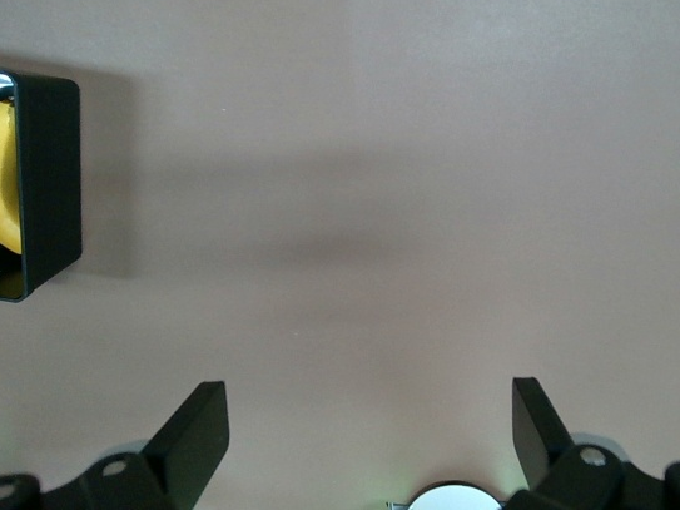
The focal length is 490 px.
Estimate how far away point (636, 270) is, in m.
0.581
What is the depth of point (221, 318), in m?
0.621
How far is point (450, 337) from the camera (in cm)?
61.5
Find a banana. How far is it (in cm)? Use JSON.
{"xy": [5, 158], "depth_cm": 52.5}
